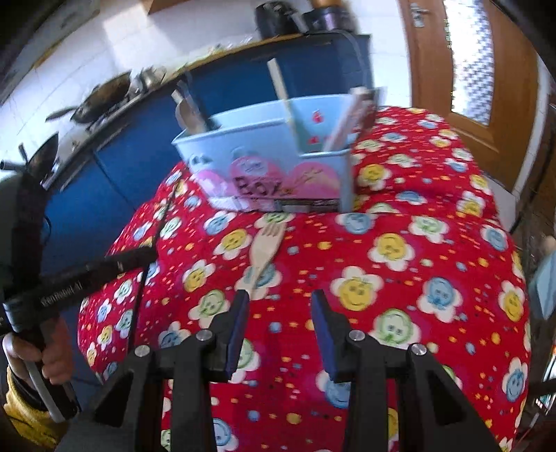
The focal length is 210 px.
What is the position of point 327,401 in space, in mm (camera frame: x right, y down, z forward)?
(33, 109, 113)

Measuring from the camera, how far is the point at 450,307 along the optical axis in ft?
0.397

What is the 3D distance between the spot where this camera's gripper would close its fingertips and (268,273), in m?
0.064

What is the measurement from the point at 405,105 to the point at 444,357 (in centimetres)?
157.3

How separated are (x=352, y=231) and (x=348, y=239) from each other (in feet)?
0.035

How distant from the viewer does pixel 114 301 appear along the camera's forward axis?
227 mm

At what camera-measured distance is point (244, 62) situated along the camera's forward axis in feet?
1.969

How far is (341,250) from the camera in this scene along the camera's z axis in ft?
0.606

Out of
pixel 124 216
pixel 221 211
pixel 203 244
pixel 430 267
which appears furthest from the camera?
pixel 124 216

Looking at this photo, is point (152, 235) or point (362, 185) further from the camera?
point (152, 235)

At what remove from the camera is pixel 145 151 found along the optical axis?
589 millimetres

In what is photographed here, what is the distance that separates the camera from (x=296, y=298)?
169 millimetres

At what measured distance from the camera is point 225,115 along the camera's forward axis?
0.723ft

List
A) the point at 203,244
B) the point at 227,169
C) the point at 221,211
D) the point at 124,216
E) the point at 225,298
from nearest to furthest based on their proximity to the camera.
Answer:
the point at 225,298, the point at 227,169, the point at 203,244, the point at 221,211, the point at 124,216

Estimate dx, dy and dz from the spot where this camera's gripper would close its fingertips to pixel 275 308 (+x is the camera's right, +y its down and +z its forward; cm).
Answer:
(-0.4, 1.8, 4.0)

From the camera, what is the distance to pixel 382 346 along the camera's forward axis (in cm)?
7.3

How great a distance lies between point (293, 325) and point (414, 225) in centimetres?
14.3

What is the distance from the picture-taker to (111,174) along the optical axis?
1.778 ft

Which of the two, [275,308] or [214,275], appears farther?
[214,275]

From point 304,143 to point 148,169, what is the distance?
66.1cm

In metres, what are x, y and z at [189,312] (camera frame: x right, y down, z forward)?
(-0.087, 0.069, 0.189)

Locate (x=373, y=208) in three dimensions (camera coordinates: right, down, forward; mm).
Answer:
(108, -38, 227)

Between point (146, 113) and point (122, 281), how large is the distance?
59.4 cm

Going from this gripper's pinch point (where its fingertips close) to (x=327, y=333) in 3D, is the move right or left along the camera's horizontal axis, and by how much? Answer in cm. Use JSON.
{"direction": "right", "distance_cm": 2.0}

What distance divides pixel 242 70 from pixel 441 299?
905 millimetres

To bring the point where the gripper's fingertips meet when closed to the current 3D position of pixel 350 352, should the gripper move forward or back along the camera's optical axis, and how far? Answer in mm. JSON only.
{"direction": "back", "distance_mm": 58}

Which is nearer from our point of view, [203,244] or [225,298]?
[225,298]
